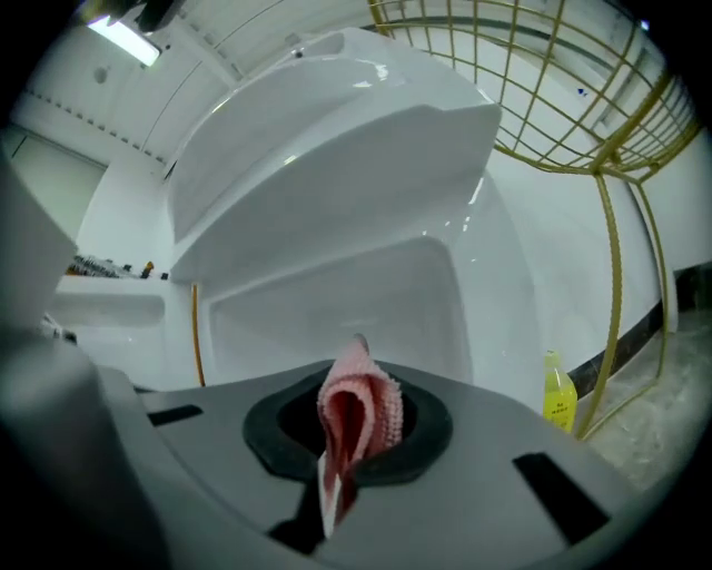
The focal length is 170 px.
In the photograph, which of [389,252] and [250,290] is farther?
[250,290]

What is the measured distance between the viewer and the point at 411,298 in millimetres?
222

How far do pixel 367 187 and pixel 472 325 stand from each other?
0.268 feet

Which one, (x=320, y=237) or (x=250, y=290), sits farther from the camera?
(x=250, y=290)

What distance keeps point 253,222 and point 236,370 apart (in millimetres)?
176

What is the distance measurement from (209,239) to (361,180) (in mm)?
106

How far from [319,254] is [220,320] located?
0.16 metres

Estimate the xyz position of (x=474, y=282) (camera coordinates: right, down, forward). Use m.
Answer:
(0.054, 0.001, 0.068)

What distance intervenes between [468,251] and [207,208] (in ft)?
0.52

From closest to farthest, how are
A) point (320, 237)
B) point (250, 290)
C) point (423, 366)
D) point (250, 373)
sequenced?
point (320, 237)
point (250, 290)
point (250, 373)
point (423, 366)

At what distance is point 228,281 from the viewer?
0.13 meters

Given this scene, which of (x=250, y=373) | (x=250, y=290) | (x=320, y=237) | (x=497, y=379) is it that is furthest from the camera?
(x=250, y=373)

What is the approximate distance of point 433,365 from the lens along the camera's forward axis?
0.645 feet

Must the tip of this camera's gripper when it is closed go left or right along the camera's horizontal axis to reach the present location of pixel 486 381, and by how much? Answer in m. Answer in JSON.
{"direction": "right", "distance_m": 0.068}

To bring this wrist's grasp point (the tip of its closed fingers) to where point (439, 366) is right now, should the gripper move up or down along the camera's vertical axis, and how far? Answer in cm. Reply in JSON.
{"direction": "down", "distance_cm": 5.6}

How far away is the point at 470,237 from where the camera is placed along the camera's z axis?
2.75 inches

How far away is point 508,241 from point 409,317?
177mm

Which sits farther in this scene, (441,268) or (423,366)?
(423,366)

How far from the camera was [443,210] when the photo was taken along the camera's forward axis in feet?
0.25

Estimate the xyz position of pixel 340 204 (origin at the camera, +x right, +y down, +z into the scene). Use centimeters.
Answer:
(-0.8, -4.0, 8.4)

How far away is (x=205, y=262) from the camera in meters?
0.12

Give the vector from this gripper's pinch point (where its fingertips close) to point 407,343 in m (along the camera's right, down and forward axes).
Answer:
(0.080, 0.037, 0.115)

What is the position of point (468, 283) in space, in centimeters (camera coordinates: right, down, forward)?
(5.2, 0.2, 6.9)

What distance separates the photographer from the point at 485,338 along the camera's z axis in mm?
63

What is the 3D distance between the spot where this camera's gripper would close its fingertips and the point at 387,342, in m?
0.14

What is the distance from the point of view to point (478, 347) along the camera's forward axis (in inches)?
2.51

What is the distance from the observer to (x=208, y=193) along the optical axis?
79 millimetres
